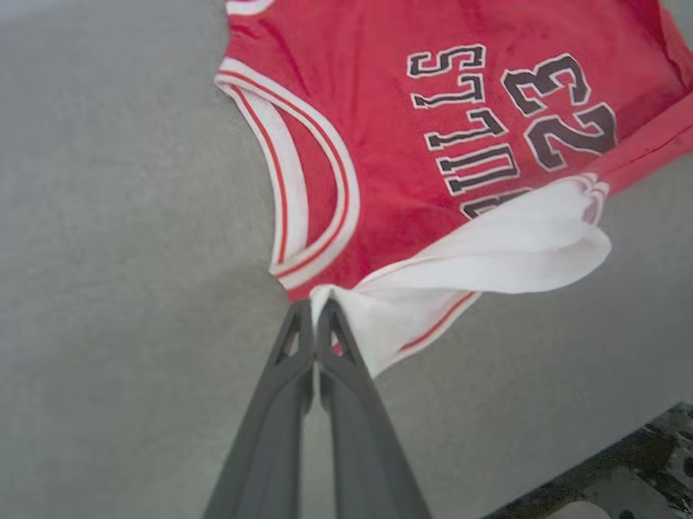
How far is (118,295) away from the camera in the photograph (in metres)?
0.215

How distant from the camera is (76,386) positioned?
0.203 m

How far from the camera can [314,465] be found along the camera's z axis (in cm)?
20.9

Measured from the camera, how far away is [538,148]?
27.4cm

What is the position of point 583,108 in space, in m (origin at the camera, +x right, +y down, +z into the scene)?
(0.188, -0.120, 0.285)

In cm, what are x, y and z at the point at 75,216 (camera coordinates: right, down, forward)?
(-18.7, -3.0, 22.8)

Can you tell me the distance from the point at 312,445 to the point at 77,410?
144mm

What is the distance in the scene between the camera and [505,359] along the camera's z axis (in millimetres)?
230

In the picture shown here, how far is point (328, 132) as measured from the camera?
0.255m

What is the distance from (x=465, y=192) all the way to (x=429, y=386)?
0.136 metres

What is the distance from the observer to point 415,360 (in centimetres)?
22.6

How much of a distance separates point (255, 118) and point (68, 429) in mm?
236

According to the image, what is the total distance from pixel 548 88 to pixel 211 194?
0.276 m

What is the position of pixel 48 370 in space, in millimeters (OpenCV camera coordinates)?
(-184, 69, 203)

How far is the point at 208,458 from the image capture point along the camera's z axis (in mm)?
204

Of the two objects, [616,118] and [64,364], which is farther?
[616,118]

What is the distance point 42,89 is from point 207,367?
0.887ft

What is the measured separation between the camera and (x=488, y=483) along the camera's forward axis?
0.717ft

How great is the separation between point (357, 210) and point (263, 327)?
0.099 m
